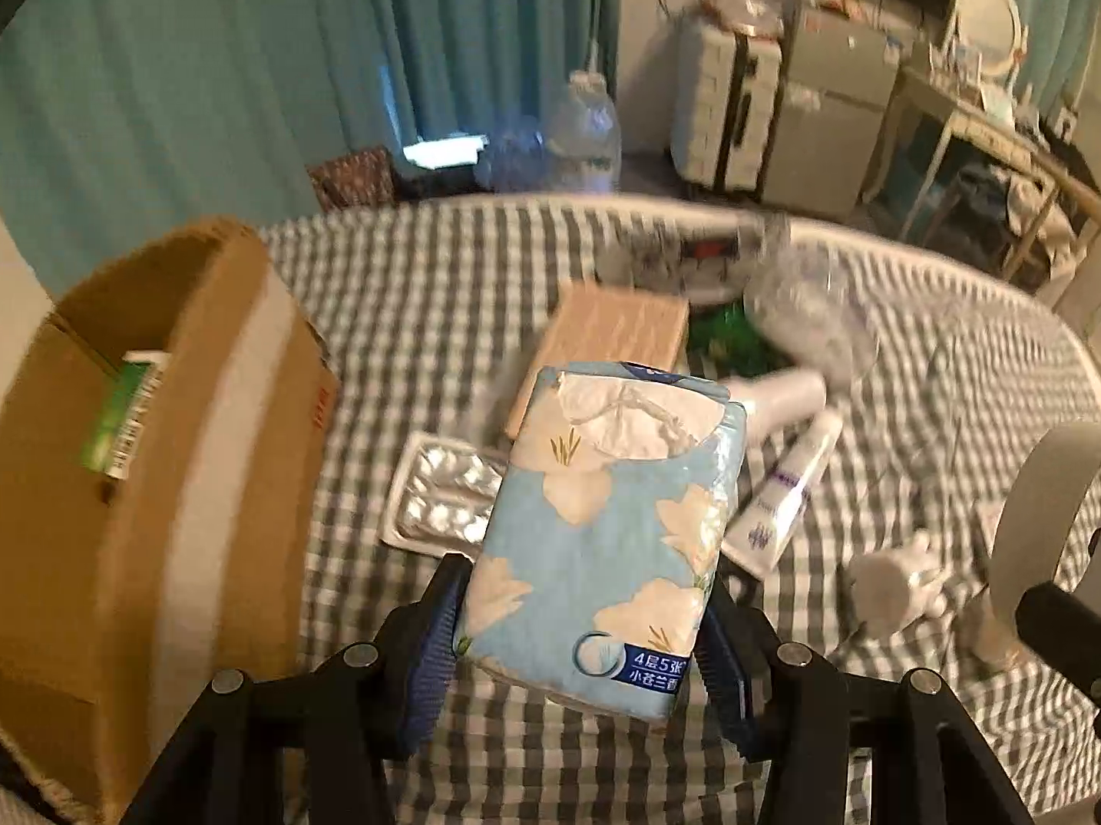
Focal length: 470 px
Prompt: Is the pale blue tissue pack too wide relative to a 3.1 in gripper opening? Reply YES or NO.
Response: NO.

Prompt: Suppose the white tube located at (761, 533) doesn't move. Would the pale blue tissue pack have to travel farther from the camera or closer to the camera to reach it?
Response: Farther.

Prompt: For the pale blue tissue pack, the stationary target, which direction must the white tube be moved horizontally in the image?
Response: Left.

